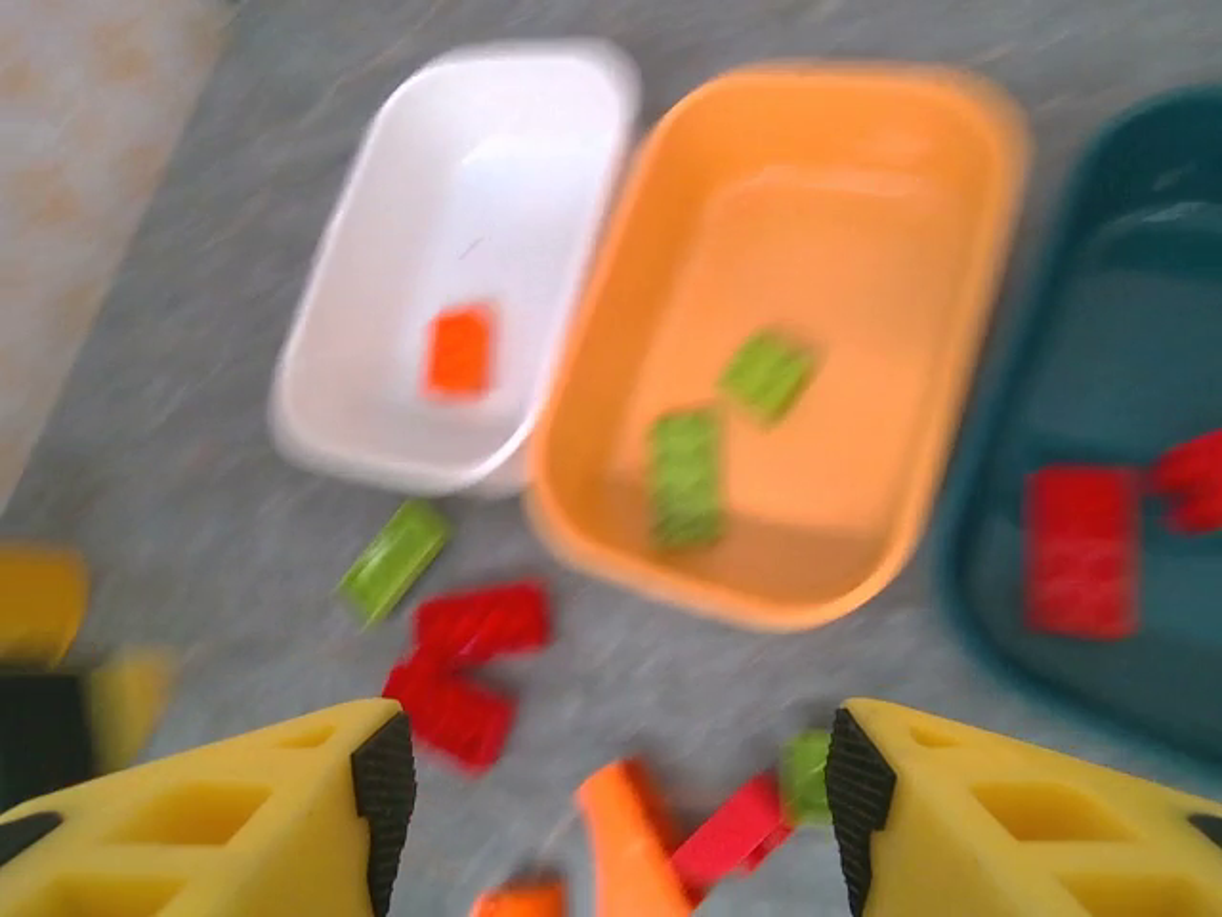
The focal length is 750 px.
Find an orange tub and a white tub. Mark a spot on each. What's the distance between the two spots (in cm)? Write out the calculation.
Orange tub: pixel (842, 211), depth ≈ 37.9 cm
White tub: pixel (487, 211), depth ≈ 46.3 cm
Difference across the image ≈ 19.7 cm
Depth difference = 46.3 − 37.9 = 8.4 cm
Total distance = √(difference across the image² + depth difference²) = √(19.7² + 8.4²) = 21.4 cm
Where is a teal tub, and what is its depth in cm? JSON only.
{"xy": [1108, 363], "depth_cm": 31.6}
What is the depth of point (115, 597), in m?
0.482
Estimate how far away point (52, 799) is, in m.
0.066
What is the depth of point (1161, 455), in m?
0.299
